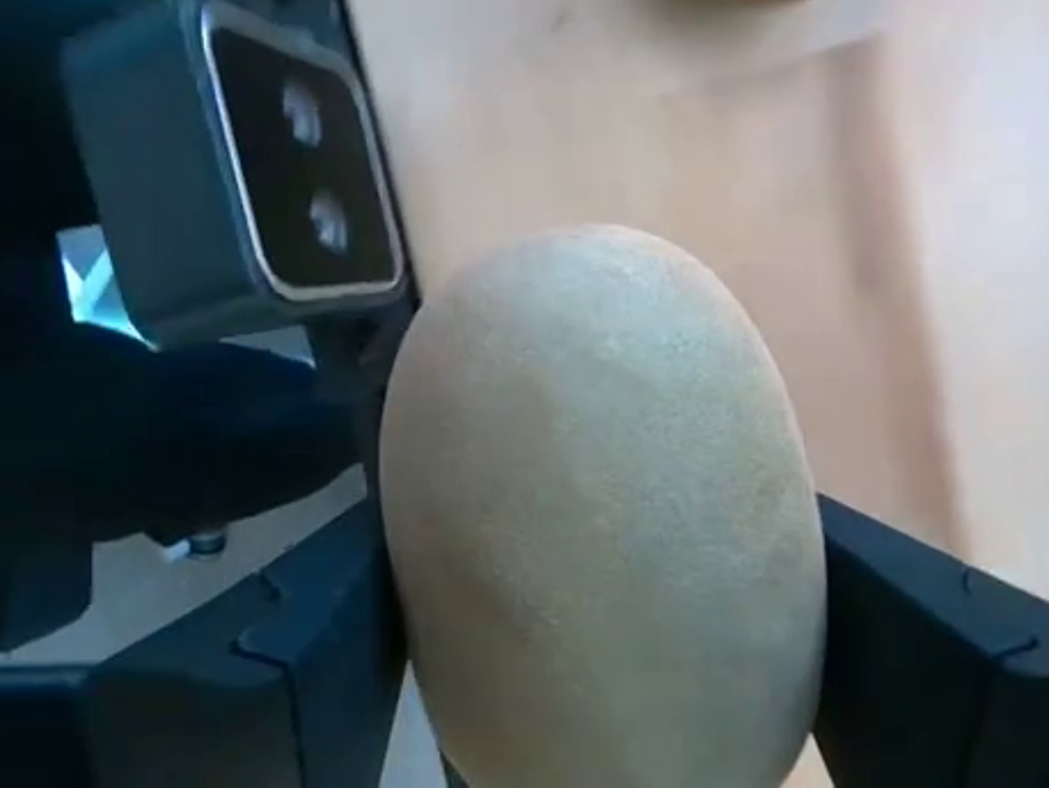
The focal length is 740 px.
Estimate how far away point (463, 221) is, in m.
0.146
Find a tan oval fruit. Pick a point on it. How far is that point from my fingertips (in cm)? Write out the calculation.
Where the fingertips would meet: pixel (599, 501), depth ~ 10.9 cm
Tan oval fruit: pixel (594, 502), depth ~ 7.2 cm
Forward = object depth - fingertip depth = 7.2 - 10.9 = -3.7 cm
Right of the fingertips ~ -0.4 cm
Down from the fingertips ~ -0.6 cm
Distance = sqrt(forward**2 + right**2 + down**2) = sqrt((-3.7)**2 + (-0.4)**2 + (-0.6)**2) = 3.8 cm
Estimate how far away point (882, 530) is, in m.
0.084
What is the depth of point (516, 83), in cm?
14.0
